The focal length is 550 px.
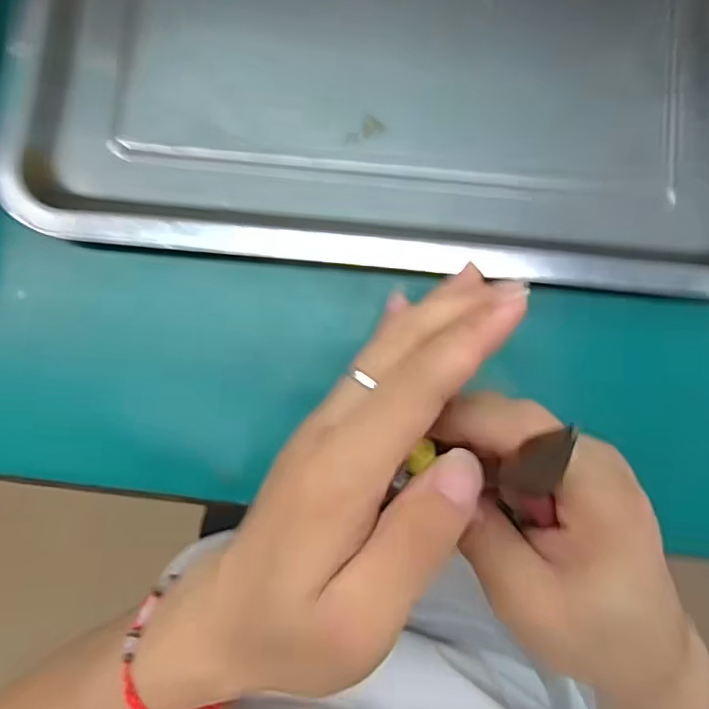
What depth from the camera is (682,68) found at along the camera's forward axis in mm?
284

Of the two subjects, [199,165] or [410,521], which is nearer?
[410,521]

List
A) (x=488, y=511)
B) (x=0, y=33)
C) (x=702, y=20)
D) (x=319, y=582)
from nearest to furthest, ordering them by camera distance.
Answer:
(x=319, y=582)
(x=488, y=511)
(x=0, y=33)
(x=702, y=20)

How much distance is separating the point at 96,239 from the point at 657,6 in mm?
314

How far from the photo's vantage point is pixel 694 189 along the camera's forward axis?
0.940ft

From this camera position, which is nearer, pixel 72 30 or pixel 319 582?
pixel 319 582

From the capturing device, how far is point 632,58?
0.287 meters

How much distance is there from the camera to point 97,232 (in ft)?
0.823

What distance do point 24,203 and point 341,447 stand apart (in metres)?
0.198

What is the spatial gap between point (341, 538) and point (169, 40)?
0.269 m

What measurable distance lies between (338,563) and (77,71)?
0.265 metres

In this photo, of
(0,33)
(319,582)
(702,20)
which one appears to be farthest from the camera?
(702,20)

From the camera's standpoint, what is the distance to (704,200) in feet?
0.935

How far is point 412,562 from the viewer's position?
0.539ft

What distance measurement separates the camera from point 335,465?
0.175 m

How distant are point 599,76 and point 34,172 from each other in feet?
0.977

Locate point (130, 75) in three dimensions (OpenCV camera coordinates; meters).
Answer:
(-0.119, -0.149, 0.273)

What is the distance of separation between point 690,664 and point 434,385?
0.147m

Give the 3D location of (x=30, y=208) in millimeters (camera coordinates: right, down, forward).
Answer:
(-156, -71, 251)

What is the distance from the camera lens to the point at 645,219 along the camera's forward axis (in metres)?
0.287

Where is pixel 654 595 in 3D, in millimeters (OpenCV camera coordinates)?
(102, 81, 204)

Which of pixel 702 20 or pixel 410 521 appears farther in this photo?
pixel 702 20

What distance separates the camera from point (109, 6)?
0.878 feet
